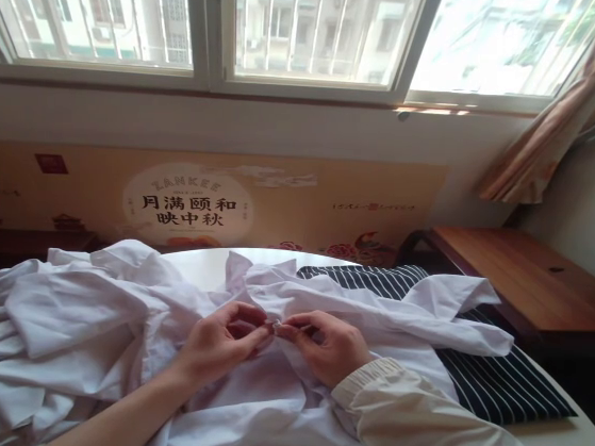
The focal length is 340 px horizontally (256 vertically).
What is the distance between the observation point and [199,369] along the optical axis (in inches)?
12.62

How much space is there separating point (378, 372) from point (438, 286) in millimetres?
263

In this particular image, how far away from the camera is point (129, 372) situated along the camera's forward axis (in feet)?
1.10

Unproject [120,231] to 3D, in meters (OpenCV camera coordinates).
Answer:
(-0.801, 0.050, 1.476)

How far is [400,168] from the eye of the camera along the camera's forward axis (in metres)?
1.50

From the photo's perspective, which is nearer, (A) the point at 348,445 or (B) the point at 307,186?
(A) the point at 348,445

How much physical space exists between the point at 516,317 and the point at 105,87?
1639 millimetres

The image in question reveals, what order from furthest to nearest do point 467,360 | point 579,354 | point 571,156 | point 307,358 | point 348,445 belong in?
point 571,156
point 579,354
point 467,360
point 307,358
point 348,445

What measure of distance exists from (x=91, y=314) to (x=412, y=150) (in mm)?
1391

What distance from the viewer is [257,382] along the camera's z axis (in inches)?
14.61

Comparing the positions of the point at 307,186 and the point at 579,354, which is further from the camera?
the point at 307,186

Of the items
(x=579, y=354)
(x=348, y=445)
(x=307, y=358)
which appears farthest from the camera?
(x=579, y=354)

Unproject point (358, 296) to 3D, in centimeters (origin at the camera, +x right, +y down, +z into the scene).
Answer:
(9.8, 15.8, 53.3)

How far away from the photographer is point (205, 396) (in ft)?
1.12

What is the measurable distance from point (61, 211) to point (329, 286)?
140.6 centimetres

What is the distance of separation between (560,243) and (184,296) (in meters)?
1.52

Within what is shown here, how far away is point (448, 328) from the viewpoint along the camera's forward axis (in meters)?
0.44

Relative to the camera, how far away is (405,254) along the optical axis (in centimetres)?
163.0

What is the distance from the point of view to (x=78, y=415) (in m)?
0.30

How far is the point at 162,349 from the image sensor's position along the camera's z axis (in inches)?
14.99

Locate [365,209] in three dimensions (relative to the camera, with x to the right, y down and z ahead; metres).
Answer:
(0.299, -0.071, 1.564)

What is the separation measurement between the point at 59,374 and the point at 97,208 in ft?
4.31
